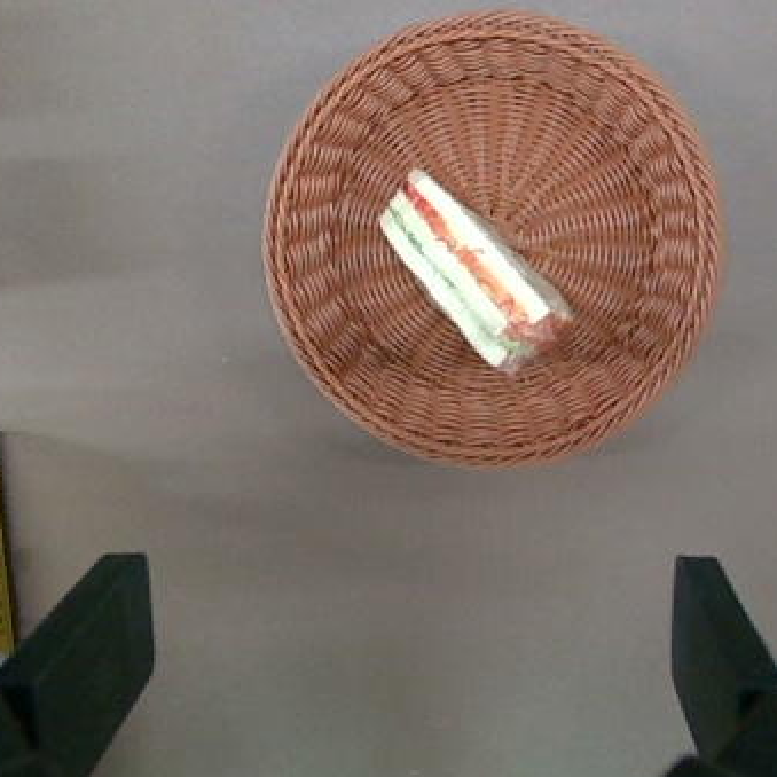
Identify which is larger in the physical world, the basket located at x=322, y=294 or the sandwich.
[A] the sandwich
[B] the basket
B
The basket located at x=322, y=294 stays put; if you carried the sandwich there, would you move it right or left across the image?
[A] left
[B] right
A
